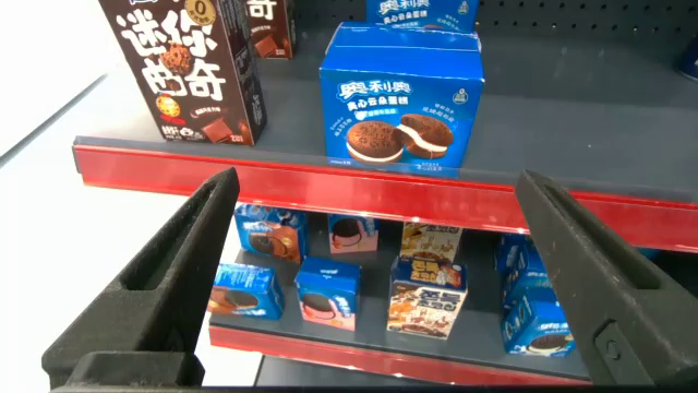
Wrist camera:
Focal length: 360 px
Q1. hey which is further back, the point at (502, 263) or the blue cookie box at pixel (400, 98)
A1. The point at (502, 263)

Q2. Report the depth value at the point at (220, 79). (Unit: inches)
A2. Roughly 11.5 inches

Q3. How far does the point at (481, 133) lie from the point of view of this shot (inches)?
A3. Roughly 13.1 inches

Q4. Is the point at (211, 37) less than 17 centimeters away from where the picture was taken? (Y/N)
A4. N

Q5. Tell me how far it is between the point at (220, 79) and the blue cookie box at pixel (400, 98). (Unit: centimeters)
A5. Roughly 14.9 centimeters

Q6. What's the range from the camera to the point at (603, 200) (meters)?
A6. Roughly 0.281 meters

